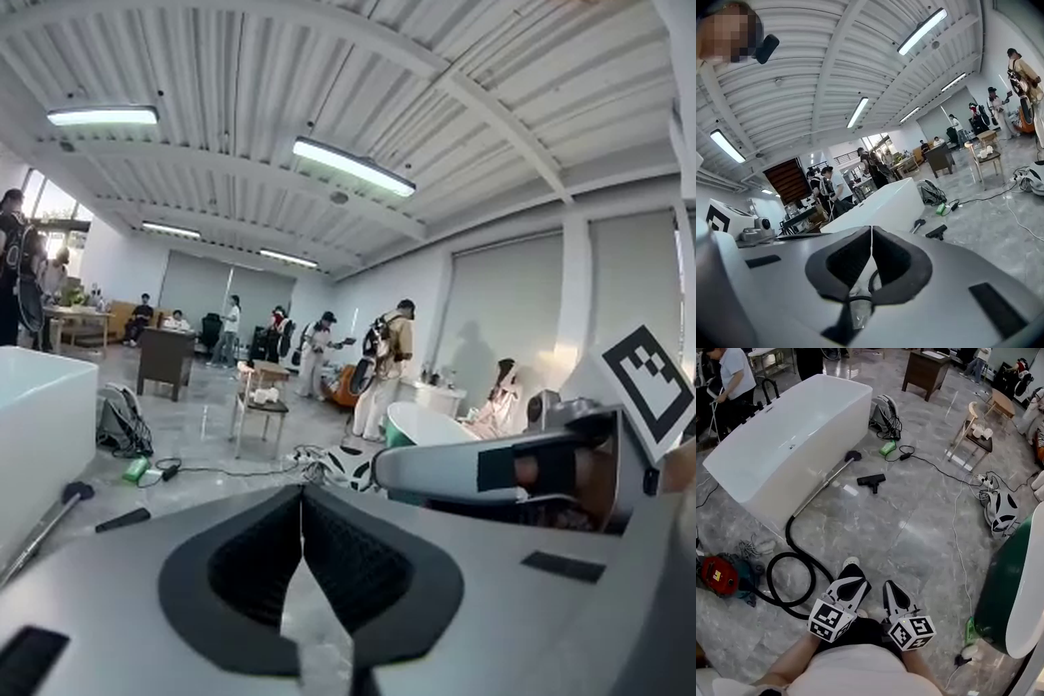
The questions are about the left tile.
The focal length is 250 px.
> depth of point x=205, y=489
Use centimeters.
113.7
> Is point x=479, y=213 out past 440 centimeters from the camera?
nope
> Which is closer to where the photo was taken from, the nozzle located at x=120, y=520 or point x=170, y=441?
nozzle located at x=120, y=520
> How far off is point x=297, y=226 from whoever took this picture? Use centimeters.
421.0
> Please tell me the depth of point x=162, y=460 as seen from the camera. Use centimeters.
121.7
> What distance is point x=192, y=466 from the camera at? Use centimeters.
129.6
